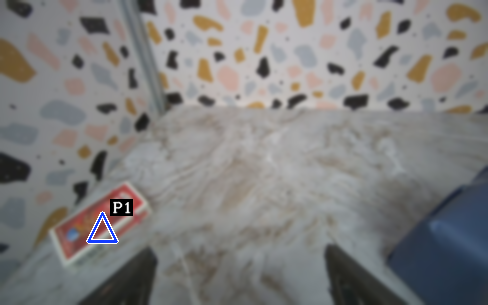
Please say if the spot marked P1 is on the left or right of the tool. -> left
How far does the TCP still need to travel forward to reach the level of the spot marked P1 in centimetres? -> approximately 8.1 centimetres
